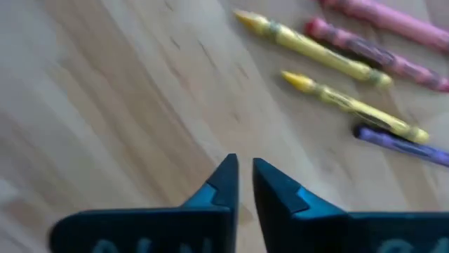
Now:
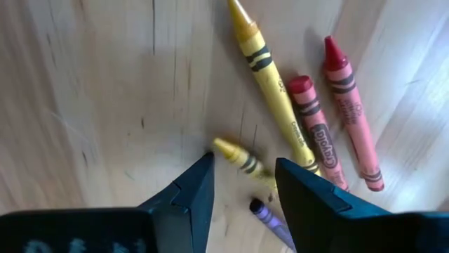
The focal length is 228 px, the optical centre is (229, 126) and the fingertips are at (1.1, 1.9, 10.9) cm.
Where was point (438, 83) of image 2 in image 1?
out of view
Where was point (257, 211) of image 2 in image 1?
[361, 135]
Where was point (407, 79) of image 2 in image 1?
out of view
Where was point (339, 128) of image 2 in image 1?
[374, 30]
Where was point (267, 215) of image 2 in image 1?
[372, 134]
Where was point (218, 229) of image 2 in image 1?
[339, 177]
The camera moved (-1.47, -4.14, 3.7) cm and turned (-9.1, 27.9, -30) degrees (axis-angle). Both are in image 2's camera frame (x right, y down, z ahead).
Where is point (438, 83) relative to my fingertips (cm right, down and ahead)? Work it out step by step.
Same point in image 1: out of view, so can't triangulate
Depth by eye ≈ 9.5 cm
Right of the camera = (x - centre x) * depth / focal length = (438 - 229) * 9.5 / 228 = 8.7 cm
Down from the camera = (y - centre y) * depth / focal length = (83 - 126) * 9.5 / 228 = -1.8 cm
Offset = (right, down, depth) - fingertips = (8.7, -1.8, 9.5) - (1.1, 1.9, 10.9) = (7.6, -3.7, -1.4) cm
Between the fingers? no
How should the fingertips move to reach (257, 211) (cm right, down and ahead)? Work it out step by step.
Same point in image 1: (361, 135)
Lens distortion: small
Without the rotation = (361, 135) rotated by (9.1, -27.9, 30) degrees = (231, 130)
Shift in y = 130 - 211 = -81 px
Pixels from centre = 130 - 126 = 4 px
Depth = (focal length * move down - pixels from centre * move ahead) / shift = (228 * (-4.14) - 4 * 3.7) / (-81) = (-943.92 - 14.8) / (-81) = -958.72 / (-81) = 11.8 cm
Right of the camera = (x - centre x) * depth / focal length = (257 - 229) * 11.8 / 228 = 1.4 cm
Down from the camera = (y - centre y) * depth / focal length = (211 - 126) * 11.8 / 228 = 4.4 cm
Offset = (right, down, depth) - fingertips = (1.4, 4.4, 11.8) - (1.1, 1.9, 10.9) = (0.3, 2.5, 0.9) cm
Between the fingers? no
